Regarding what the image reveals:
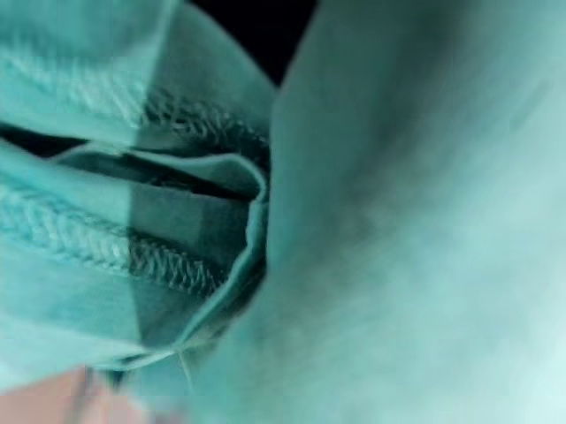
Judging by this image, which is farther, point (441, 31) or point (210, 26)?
point (210, 26)

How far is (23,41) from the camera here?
0.06 meters

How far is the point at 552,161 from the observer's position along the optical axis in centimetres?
3.4

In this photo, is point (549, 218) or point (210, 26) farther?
point (210, 26)

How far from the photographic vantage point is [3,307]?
5.6cm

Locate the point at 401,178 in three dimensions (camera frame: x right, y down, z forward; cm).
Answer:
(1.7, -0.7, 4.1)

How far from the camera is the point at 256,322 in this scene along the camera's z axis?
53 millimetres

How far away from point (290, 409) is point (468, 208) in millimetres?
43

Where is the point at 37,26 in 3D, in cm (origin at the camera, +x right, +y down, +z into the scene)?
(-5.4, -4.3, 5.8)

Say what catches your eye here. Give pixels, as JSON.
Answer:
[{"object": "teal cloth", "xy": [398, 221]}]

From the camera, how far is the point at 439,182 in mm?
39

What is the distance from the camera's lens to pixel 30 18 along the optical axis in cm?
5.7

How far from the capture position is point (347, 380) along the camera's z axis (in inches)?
1.78

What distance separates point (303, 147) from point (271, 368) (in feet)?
0.13

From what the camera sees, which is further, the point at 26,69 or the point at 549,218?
the point at 26,69

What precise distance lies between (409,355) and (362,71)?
0.143 ft

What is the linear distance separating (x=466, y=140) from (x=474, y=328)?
0.03 m

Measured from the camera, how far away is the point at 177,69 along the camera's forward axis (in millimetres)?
63
